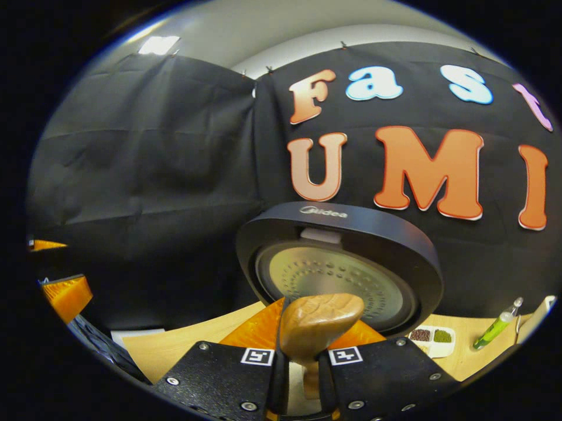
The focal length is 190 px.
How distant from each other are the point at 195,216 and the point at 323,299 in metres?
0.865

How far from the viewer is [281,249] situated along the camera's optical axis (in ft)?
0.622

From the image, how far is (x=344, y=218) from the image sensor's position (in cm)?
12.9

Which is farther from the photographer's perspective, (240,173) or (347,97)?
(240,173)

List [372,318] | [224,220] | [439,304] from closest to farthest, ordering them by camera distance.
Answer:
[372,318], [439,304], [224,220]

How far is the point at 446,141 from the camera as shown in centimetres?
36.5

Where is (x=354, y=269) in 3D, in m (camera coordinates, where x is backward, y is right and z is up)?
(-0.149, 0.065, -0.060)

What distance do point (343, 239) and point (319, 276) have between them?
3.20 inches

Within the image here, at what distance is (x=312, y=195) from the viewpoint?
2.486ft

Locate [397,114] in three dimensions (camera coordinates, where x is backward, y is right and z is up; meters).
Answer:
(-0.464, 0.388, 0.383)

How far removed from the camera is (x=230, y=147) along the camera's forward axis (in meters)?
0.913

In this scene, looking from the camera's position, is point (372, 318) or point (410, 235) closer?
point (410, 235)

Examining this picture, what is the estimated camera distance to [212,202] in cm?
85.5

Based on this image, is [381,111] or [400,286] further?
[381,111]

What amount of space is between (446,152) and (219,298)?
4.602 feet

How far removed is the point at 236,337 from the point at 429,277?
138 millimetres

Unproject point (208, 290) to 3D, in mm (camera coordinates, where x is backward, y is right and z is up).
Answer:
(-973, -454, -540)

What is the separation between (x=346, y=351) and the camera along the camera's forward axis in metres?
0.062

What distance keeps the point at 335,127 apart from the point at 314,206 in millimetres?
635

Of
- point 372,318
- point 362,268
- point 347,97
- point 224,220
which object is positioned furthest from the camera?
point 224,220

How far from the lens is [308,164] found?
0.758m

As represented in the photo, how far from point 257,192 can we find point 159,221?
0.544 metres

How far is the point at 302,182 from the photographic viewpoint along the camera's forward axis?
0.785 metres
